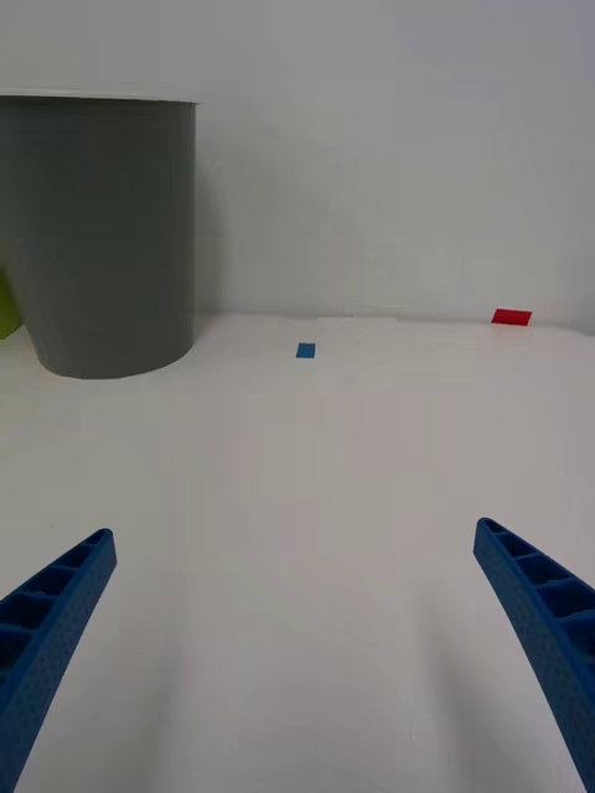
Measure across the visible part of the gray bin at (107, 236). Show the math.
Actual size: about 22.5 cm
Edge pixels: (97, 99), (97, 378)
Size in the image = 378 - 99 = 279 px
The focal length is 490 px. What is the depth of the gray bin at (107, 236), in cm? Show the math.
Distance = focal length * actual size / size in the image = 490 * 22.5 / 279 = 39.5 cm
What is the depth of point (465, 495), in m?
0.318
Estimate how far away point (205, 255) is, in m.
0.571
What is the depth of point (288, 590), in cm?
25.1
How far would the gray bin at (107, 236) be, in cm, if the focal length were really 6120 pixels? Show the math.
Distance = focal length * actual size / size in the image = 6120 * 22.5 / 279 = 493.5 cm
